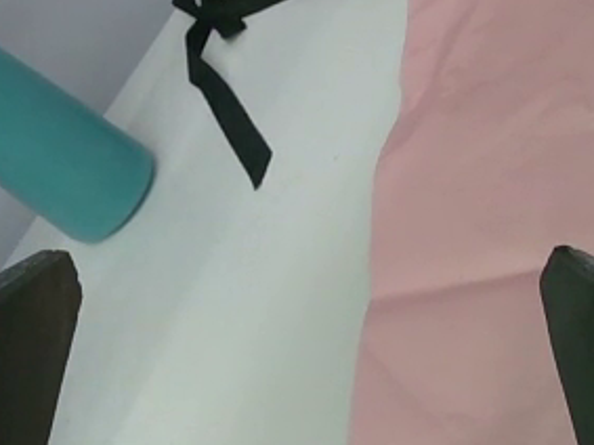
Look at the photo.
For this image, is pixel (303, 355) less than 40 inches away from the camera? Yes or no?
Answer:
Yes
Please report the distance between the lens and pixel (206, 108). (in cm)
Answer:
Estimated at 70.0 centimeters.
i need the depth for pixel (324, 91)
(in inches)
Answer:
That's 23.9 inches.
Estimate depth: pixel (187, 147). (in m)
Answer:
Pixel (187, 147) sits about 0.686 meters away.
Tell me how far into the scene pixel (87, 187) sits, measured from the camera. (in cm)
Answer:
Roughly 64.7 centimeters.
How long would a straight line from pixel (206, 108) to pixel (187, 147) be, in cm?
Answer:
Around 4.1 centimeters.
